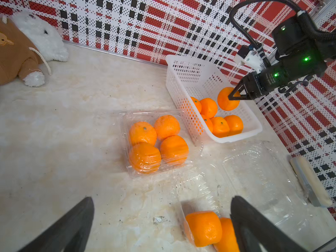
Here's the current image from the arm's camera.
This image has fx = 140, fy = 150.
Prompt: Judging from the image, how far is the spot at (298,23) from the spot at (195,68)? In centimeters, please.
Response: Roughly 33.0 cm.

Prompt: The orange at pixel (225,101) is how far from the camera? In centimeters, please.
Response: Roughly 48.9 cm.

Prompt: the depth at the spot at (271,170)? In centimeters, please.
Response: Roughly 55.1 cm.

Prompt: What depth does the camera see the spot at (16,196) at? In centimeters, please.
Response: Roughly 23.2 cm.

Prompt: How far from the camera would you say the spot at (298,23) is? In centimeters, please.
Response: Roughly 32.7 cm.

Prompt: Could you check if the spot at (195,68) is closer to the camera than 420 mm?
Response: Nope.

